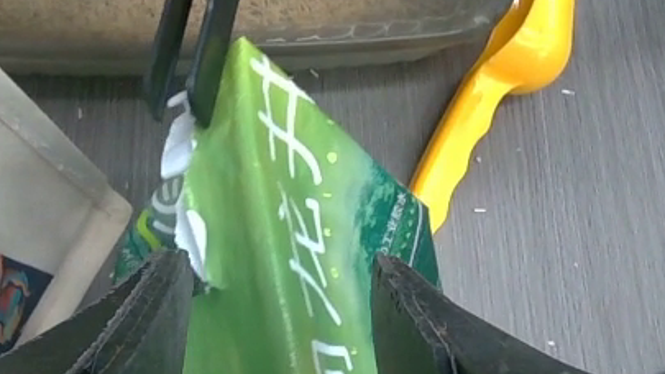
- In a Ken Burns effect going from the green pouch @ (279, 209) to the yellow scoop @ (524, 58), does the view drift left or right?
= right
- If I put my fingers on the right side of the yellow scoop @ (524, 58), from the camera's view, are they between the yellow scoop @ (524, 58) and the green pouch @ (279, 209)?
= no
- Measuring distance in pixels from the image's bottom edge, which of the yellow scoop @ (524, 58) or the green pouch @ (279, 209) is farther?
= the yellow scoop
- Once the picture is rotated 180 degrees, which would have the larger top-origin y pixel value, the green pouch @ (279, 209) or the yellow scoop @ (524, 58)?
= the yellow scoop
